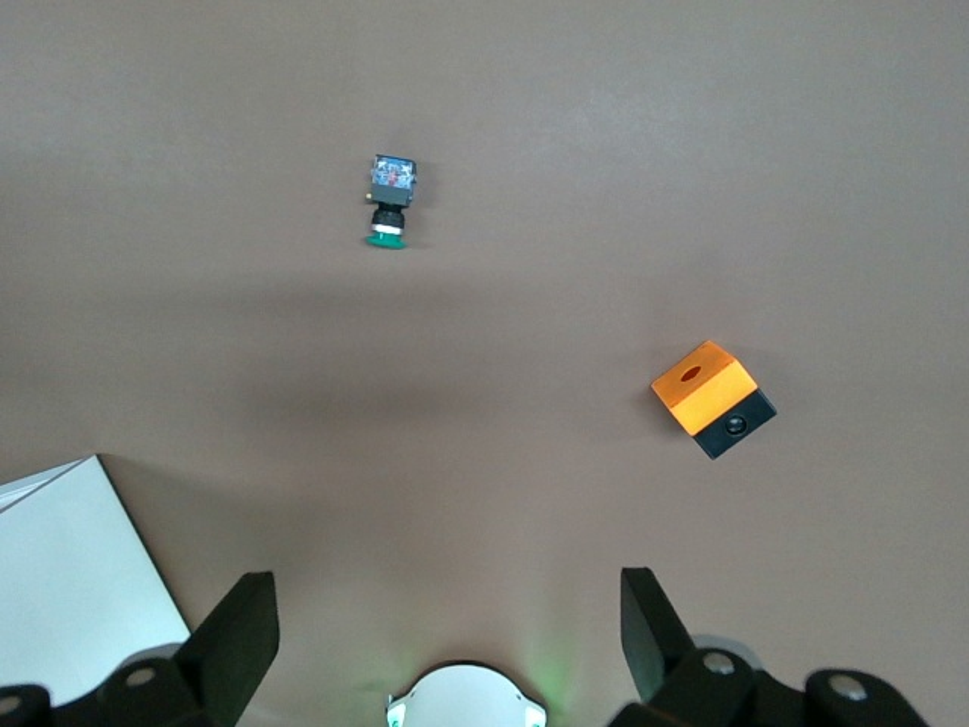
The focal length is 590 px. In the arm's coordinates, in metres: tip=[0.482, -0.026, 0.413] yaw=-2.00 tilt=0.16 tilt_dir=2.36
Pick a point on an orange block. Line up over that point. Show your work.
Orange block: pixel (707, 382)
Going straight down, the gripper lands at: (497, 311)
Offset right in the image ≈ 0.184 m
Offset up in the image ≈ -0.049 m
Image right, in the arm's axes = (cos(yaw), sin(yaw)) = (cos(-2.00), sin(-2.00)) = (-0.416, -0.909)
Image up, in the arm's axes = (-sin(yaw), cos(yaw)) = (0.909, -0.416)
Move = offset right × image right + offset up × image up = 0.184 × (-0.416, -0.909) + (-0.049) × (0.909, -0.416) = (-0.121, -0.147) m
Target = tip + move = (0.482, -0.026) + (-0.121, -0.147) = (0.361, -0.173) m
Distance to move = √((-0.121)² + (-0.147)²) = 0.190 m
Lined up before moving (within 0.02 m)? 0.190 ≥ 0.02, so no
